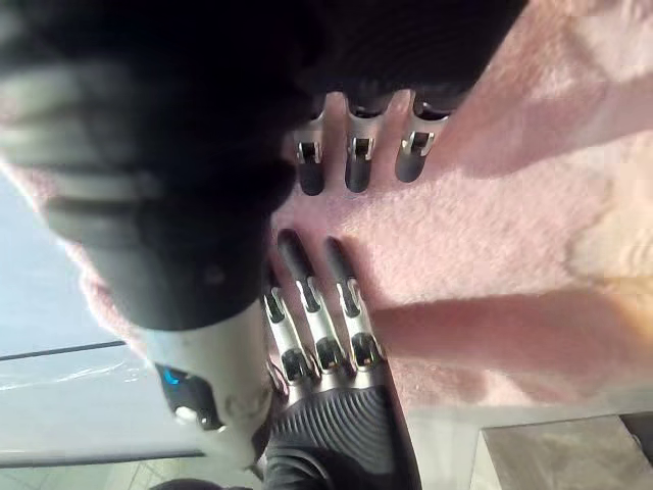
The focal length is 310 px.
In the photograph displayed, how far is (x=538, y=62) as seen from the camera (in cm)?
13.9

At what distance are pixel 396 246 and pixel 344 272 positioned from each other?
3.6 cm

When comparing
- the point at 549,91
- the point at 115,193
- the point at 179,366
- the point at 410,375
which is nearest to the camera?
the point at 115,193

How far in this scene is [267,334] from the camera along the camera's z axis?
0.203 metres

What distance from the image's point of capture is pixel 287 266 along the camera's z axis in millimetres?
194

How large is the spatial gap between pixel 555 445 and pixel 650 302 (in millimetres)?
216

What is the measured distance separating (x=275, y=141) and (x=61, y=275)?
0.228 m

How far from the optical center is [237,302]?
0.062 metres

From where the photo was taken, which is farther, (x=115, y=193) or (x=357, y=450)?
(x=357, y=450)

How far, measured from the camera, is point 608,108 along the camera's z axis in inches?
5.86

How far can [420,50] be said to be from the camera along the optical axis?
61mm

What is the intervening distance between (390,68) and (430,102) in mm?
49

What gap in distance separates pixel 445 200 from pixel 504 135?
0.137 ft

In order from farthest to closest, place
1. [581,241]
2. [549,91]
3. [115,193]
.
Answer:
1. [581,241]
2. [549,91]
3. [115,193]

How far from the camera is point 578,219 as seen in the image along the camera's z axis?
0.600ft

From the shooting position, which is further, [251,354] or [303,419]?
[303,419]

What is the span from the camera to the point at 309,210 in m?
0.180

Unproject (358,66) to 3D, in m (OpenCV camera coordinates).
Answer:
(0.008, -0.039, 0.063)

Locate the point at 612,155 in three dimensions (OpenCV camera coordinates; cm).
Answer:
(15.7, -5.3, 16.2)

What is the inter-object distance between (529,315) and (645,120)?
13.5 cm

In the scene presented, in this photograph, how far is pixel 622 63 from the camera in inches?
5.42

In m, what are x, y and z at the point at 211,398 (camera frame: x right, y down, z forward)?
(-0.026, 0.035, 0.076)
